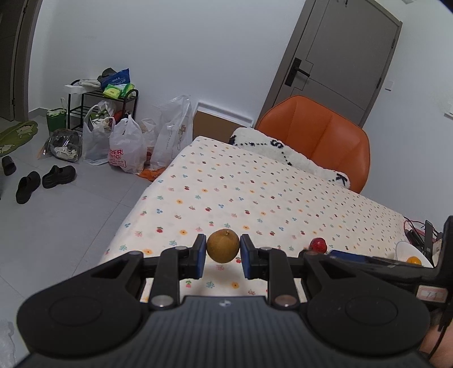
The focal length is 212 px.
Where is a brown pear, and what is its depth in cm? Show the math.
Pixel: (222, 245)
Endpoints: (223, 228), (223, 263)
Apparent span = 263 - 228 = 35 px
True span: about 2.5 cm
Depth = focal length * true span / apparent span = 212 * 2.5 / 35 = 15.1 cm
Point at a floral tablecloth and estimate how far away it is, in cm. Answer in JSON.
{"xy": [226, 181], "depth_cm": 33.5}
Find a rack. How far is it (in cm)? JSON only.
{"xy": [107, 96], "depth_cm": 129.6}
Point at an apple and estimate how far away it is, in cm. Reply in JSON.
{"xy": [319, 244], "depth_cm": 24.8}
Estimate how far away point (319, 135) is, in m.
0.776
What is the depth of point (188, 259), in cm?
10.7
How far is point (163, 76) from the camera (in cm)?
144.1
